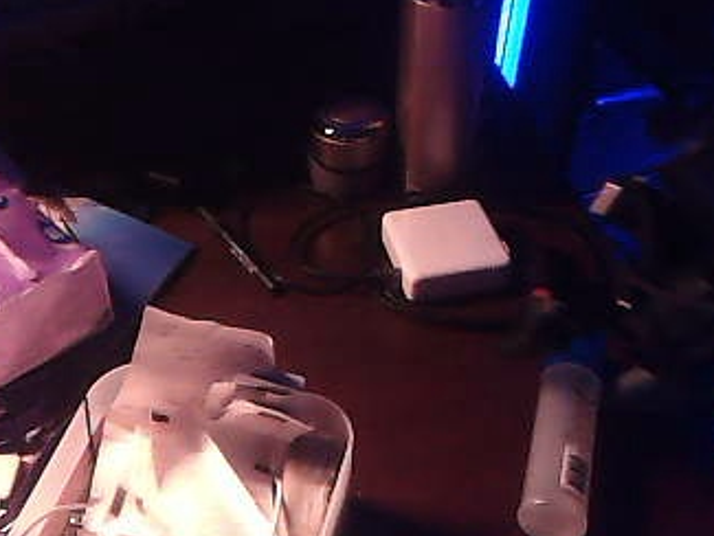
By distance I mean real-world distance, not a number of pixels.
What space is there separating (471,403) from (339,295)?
13.2cm

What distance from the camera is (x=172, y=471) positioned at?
20.37 inches

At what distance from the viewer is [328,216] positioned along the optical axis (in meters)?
0.799

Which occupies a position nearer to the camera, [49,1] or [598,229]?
[598,229]

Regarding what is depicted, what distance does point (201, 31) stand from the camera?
3.320 feet

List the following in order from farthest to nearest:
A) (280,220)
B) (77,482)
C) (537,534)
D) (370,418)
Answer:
(280,220) > (370,418) > (537,534) > (77,482)

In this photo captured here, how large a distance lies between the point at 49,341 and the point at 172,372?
0.145 m

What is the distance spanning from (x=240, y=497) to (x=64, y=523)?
9.4 cm

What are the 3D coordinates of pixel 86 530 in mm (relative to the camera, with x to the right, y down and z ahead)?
(-139, 135, 510)

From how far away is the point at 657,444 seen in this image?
645 millimetres

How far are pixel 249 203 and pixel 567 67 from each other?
0.509 m

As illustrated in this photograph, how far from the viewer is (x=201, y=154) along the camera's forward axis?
0.856 meters

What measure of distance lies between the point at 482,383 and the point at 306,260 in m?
0.172

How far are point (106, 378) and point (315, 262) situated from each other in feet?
0.792

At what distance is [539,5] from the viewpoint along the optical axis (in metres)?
1.068

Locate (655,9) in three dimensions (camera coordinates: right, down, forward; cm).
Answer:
(63.0, -54.6, 213.5)

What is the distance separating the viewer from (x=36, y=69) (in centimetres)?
95.2

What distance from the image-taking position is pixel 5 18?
38.12 inches

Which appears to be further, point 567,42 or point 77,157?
point 567,42

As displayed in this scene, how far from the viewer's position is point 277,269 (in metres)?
0.755

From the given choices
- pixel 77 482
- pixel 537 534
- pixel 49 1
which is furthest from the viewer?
pixel 49 1

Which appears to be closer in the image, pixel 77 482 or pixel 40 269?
pixel 77 482

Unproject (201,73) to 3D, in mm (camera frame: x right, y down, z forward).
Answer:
(-151, -188, 955)
